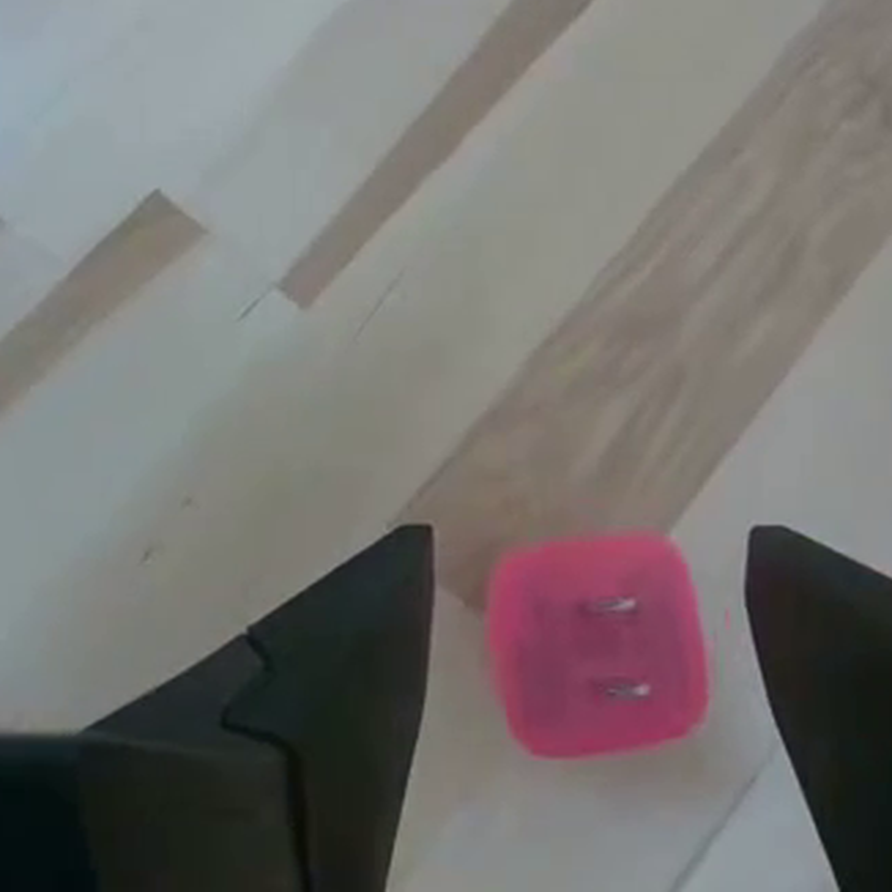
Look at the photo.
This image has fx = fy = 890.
Which way and how far, horizontally and vertically, to line the fingers up with the pink plug adapter @ (595,614) (centimeters)?
right 0.4 cm, then down 2.6 cm

find the forward offset of the pink plug adapter @ (595,614) from the fingertips along the approach axis
Answer in centimeters.
~2.6 cm

